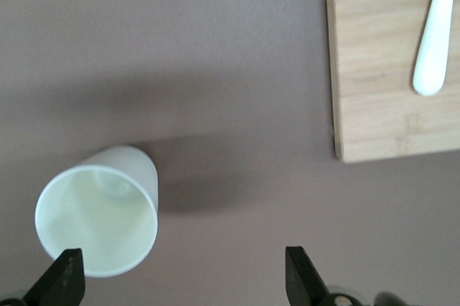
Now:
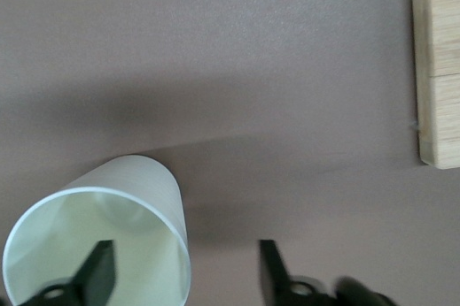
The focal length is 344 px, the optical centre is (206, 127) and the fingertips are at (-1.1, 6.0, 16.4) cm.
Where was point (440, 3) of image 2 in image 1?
[344, 46]
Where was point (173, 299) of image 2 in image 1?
[143, 247]
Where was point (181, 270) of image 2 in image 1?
[152, 230]
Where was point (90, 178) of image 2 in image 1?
[91, 161]
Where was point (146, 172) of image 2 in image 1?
[134, 158]
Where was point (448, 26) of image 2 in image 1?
[350, 61]
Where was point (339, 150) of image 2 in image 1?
[277, 146]
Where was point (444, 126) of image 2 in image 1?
[348, 132]
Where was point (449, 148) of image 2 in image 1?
[352, 147]
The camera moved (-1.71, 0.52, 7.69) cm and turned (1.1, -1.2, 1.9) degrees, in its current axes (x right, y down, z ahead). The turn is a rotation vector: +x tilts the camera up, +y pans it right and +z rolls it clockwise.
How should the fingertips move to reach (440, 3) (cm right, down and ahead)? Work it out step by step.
Match in image 1: (344, 46)
Lens distortion: small
With the camera's turn undone = (344, 46) rotated by (-1.1, 1.2, -1.9) degrees = (349, 48)
Disparity in x = 349 - 440 = -91 px
Pixels from centre = 349 - 206 = 143 px
Depth = (focal length · move right - pixels from centre · move ahead) / disparity = (344 · (-1.71) - 143 · 7.69) / (-91) = (-588.24 - 1099.67) / (-91) = -1687.91 / (-91) = 18.5 cm
Right of the camera ≈ 12.7 cm
Down from the camera ≈ -6.8 cm
Offset = (right, down, depth) - fingertips = (12.7, -6.8, 18.5) - (-1.1, 6.0, 16.4) = (13.8, -12.8, 2.1) cm
Between the fingers? no
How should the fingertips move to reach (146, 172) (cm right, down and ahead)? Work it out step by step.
Match in image 1: (134, 158)
Lens distortion: small
With the camera's turn undone = (134, 158) rotated by (-1.1, 1.2, -1.9) degrees = (143, 167)
Disparity in y = 167 - 172 = -5 px, too small to triangulate
Estimated depth ≈ 17.7 cm
Right of the camera = (x - centre x) · depth / focal length = (146 - 206) · 17.7 / 344 = -3.1 cm
Down from the camera = (y - centre y) · depth / focal length = (172 - 127) · 17.7 / 344 = 2.3 cm
Offset = (right, down, depth) - fingertips = (-3.1, 2.3, 17.7) - (-1.1, 6.0, 16.4) = (-2.0, -3.7, 1.3) cm
Between the fingers? no
